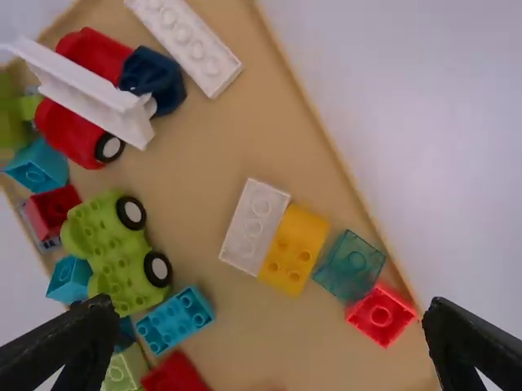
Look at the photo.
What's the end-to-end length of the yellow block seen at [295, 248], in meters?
I'd put the yellow block seen at [295, 248] at 0.057 m.
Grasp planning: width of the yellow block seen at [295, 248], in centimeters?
Looks like 3.2 cm.
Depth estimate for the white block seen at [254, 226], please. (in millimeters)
Around 225 mm.
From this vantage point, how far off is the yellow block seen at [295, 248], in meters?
The camera is 0.210 m from the yellow block seen at [295, 248].
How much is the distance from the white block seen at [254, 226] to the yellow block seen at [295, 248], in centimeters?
They're about 3.4 cm apart.
